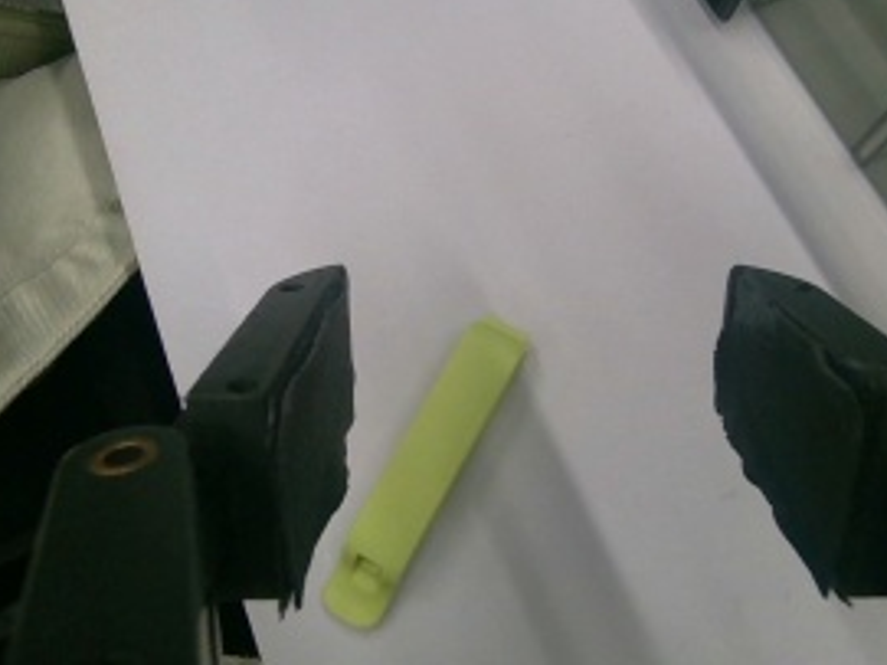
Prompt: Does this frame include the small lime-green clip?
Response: Yes.

